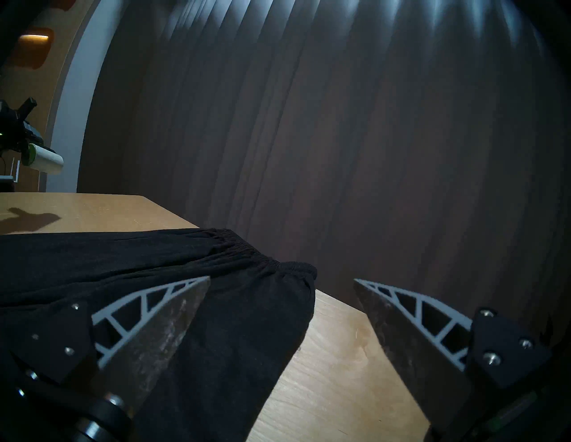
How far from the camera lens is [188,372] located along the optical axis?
19.2cm

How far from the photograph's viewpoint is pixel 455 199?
2.684 feet

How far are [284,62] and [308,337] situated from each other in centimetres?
139.1

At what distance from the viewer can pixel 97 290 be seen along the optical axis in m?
0.24

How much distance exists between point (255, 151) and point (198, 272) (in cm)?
103.5

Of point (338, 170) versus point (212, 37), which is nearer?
point (338, 170)

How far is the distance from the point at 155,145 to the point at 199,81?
68.5 cm

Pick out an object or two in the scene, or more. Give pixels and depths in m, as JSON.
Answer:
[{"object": "pants", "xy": [238, 327], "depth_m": 0.273}]

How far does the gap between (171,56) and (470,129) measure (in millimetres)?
2277

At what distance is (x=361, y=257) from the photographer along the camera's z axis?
40.65 inches

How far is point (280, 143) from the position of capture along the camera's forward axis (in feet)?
3.96

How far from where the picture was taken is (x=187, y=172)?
5.146ft

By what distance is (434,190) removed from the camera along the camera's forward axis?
862 mm

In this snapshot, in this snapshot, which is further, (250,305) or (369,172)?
(369,172)

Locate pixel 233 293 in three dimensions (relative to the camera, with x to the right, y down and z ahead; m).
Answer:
(-0.080, 0.122, 0.349)

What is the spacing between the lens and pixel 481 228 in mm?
759

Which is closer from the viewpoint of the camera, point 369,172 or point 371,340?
point 371,340

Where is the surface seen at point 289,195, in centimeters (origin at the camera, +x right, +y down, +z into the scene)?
(4.1, -13.3, 119.6)
